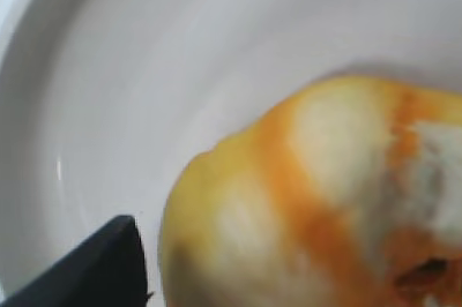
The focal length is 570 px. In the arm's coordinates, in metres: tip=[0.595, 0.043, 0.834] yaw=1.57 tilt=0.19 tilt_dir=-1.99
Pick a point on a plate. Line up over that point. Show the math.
Plate: at (81, 57)
Going straight down, the gripper lands at: (307, 259)
Offset right in the picture ≈ -0.067 m
Offset up in the picture ≈ 0.034 m
Picture right, in the arm's axes = (cos(yaw), sin(yaw)) = (cos(1.57), sin(1.57)) = (0.001, 1.000)
Picture up, in the arm's axes = (-sin(yaw), cos(yaw)) = (-1.000, 0.001)
Move = offset right * picture right + offset up * picture up = -0.067 * (0.001, 1.000) + 0.034 * (-1.000, 0.001) = (-0.034, -0.067) m
Target = tip + move = (0.595, 0.043) + (-0.034, -0.067) = (0.561, -0.024) m
Distance to move = sqrt((-0.034)^2 + (-0.067)^2) = 0.075 m
Lined up before the move (within 0.02 m)? 0.075 >= 0.02, so no
